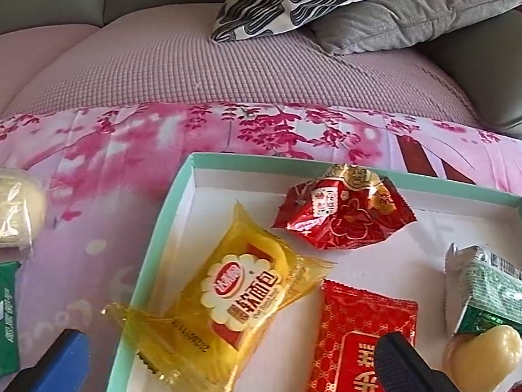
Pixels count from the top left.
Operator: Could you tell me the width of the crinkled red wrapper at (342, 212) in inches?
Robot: approx. 1.9 inches
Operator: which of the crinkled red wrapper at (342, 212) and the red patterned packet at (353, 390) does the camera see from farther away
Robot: the crinkled red wrapper
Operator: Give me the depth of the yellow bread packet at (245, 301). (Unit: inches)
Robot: approx. 5.7 inches
